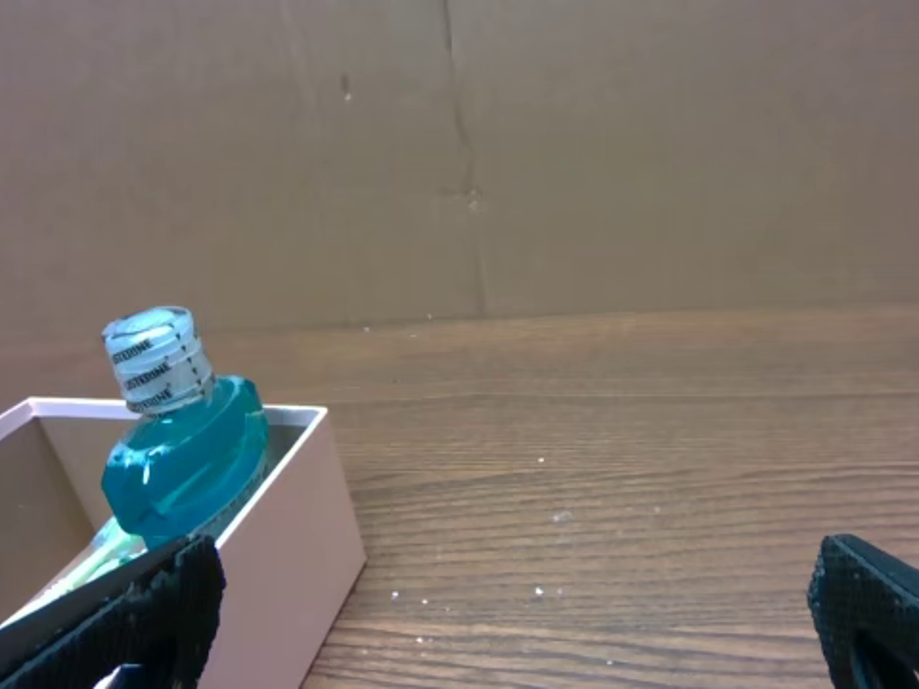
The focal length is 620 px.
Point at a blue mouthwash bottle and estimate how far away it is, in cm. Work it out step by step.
Pixel: (182, 467)
Edges: (133, 427), (267, 427)
Size in pixels = 267 - 133 = 134 px
Real size ≈ 5.5 cm
Depth = focal length * real size / size in pixels = 620 * 5.5 / 134 = 25.4 cm
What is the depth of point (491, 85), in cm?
54.3
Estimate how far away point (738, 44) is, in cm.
51.0
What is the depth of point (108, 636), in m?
0.071
